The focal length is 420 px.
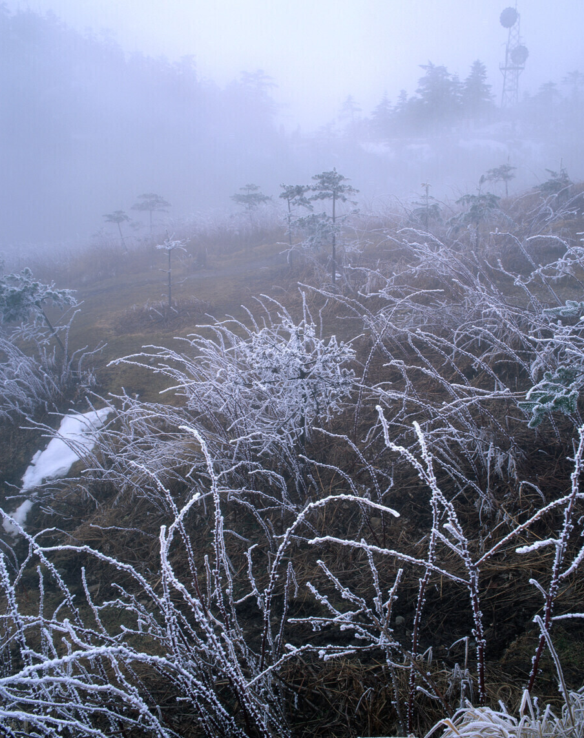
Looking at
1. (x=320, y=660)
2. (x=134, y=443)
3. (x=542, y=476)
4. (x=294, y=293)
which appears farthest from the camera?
(x=294, y=293)

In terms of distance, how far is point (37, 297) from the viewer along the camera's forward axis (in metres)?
4.64

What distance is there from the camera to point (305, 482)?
2202 mm

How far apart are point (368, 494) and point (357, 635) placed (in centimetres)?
92

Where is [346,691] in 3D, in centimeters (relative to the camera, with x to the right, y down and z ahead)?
(16, 92, 120)

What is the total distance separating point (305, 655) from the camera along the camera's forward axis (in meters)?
1.36

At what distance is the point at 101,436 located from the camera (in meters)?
2.98

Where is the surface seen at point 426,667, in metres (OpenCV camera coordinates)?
(0.37, 0.80, 1.12)

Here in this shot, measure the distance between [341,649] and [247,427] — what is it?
54.2 inches

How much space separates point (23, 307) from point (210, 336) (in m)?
1.97

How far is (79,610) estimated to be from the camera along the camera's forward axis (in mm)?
1941

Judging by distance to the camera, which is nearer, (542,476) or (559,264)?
(542,476)

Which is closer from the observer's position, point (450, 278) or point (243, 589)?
point (243, 589)

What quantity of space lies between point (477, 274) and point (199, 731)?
3.81 meters

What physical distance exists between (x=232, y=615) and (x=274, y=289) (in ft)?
17.9

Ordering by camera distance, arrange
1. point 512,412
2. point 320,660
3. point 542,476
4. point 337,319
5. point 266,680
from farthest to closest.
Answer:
1. point 337,319
2. point 512,412
3. point 542,476
4. point 320,660
5. point 266,680

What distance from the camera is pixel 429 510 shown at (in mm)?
1873

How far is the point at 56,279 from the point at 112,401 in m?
7.07

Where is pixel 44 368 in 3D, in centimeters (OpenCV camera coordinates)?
(-259, -1, 458)

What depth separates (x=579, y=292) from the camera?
3871 mm

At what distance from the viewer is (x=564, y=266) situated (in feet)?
10.7

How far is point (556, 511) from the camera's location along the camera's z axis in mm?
1609
